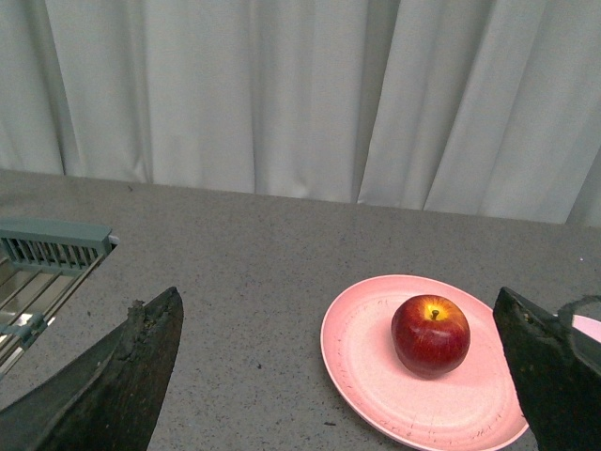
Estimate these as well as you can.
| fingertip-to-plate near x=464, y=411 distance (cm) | 35 |
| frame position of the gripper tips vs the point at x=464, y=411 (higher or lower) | higher |
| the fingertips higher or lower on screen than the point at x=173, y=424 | higher |
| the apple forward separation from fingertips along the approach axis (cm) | 19 |
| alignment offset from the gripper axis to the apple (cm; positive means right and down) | [+12, +20] |
